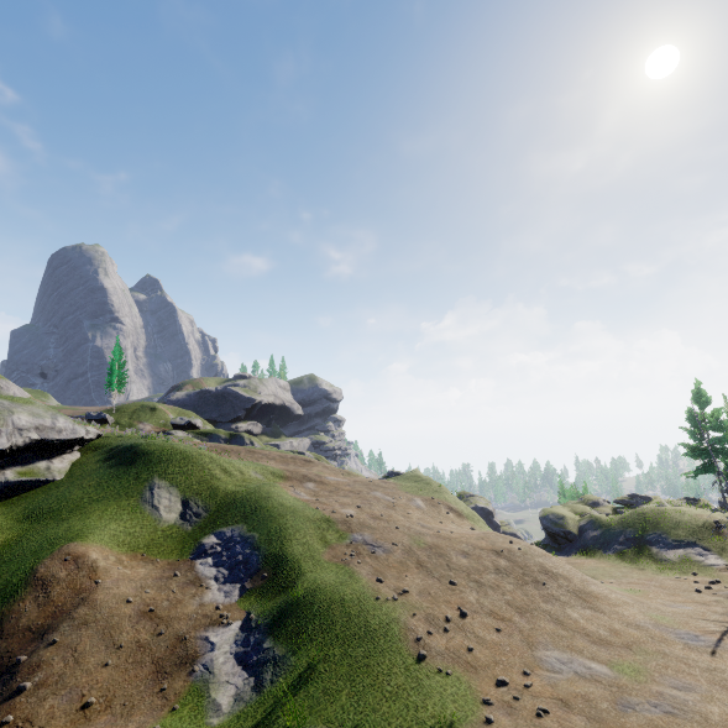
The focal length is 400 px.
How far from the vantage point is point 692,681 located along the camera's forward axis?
11.3 meters

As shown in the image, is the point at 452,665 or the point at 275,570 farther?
the point at 275,570

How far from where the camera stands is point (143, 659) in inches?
548

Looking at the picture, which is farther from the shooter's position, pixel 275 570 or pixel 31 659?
pixel 275 570

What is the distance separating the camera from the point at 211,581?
18.1m

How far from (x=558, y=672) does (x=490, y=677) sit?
6.68 ft

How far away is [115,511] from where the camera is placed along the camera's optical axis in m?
22.3

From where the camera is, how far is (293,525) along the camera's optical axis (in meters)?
21.1

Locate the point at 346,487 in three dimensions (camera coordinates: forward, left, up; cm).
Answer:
(2962, 133, -929)

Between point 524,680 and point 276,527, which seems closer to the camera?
point 524,680

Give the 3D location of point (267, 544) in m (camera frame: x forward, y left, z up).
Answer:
(19.79, 4.81, -9.02)

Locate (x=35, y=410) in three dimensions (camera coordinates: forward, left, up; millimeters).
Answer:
(26839, 22451, -3288)

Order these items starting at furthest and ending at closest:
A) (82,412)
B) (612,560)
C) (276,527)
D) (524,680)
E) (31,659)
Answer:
1. (82,412)
2. (612,560)
3. (276,527)
4. (31,659)
5. (524,680)

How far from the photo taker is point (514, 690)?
36.9ft

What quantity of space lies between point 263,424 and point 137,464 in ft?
176

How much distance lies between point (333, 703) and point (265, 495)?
14863 mm

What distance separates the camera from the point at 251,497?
2472cm

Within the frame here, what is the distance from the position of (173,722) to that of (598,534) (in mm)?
30476

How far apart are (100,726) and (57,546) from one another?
32.9 feet

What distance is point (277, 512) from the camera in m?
22.5

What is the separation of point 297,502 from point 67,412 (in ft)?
158

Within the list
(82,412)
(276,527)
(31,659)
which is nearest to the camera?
(31,659)

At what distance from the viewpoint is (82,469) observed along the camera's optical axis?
26698mm
